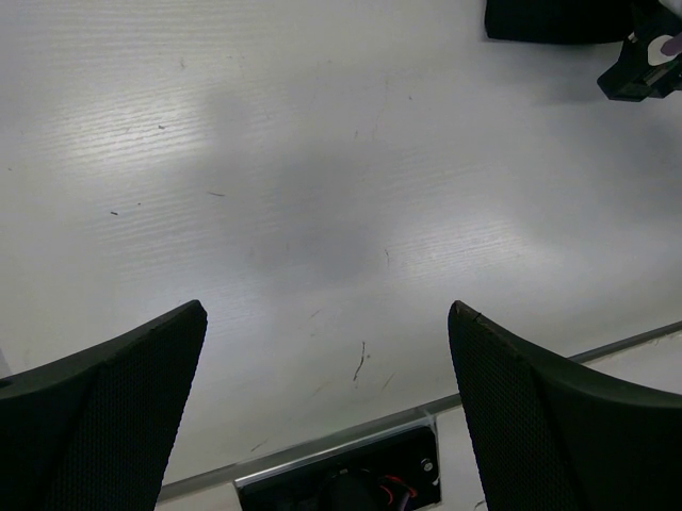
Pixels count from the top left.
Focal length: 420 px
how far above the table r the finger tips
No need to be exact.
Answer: roughly 19 cm
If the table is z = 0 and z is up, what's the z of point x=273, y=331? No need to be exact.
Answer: roughly 0 cm
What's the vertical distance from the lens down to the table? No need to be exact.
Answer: roughly 32 cm
